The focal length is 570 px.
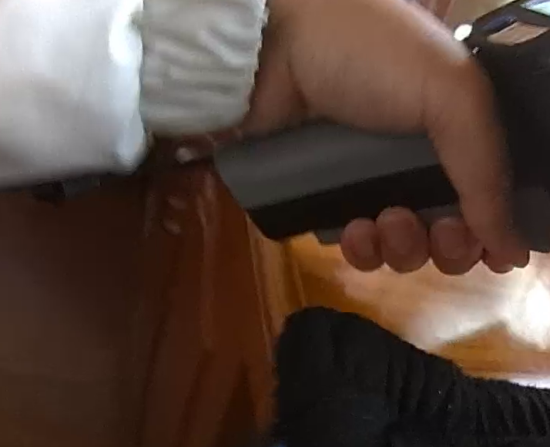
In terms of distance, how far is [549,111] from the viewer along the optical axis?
0.463ft

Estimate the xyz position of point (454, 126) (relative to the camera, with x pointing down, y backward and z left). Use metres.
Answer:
(-0.028, -0.154, -0.049)

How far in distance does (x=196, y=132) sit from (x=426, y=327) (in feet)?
0.432

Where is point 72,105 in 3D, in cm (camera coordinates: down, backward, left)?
(-3.0, -13.6, 5.1)

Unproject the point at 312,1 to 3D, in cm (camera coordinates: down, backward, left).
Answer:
(-6.4, -15.6, -0.9)

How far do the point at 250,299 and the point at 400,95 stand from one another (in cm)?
10.6

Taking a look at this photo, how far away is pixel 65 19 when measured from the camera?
4.97 inches

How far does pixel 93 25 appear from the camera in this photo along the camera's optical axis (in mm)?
131

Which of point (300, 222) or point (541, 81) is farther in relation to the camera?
point (300, 222)

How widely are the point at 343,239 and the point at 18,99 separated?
112mm

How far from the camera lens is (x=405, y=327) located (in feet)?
0.760

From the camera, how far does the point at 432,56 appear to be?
152mm

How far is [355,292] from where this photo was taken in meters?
0.241

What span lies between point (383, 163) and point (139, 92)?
0.244 ft

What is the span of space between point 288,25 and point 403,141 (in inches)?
1.89

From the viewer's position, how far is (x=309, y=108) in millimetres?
172

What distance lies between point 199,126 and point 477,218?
0.086m

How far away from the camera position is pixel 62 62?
0.423 feet

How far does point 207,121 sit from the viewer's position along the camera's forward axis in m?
0.163
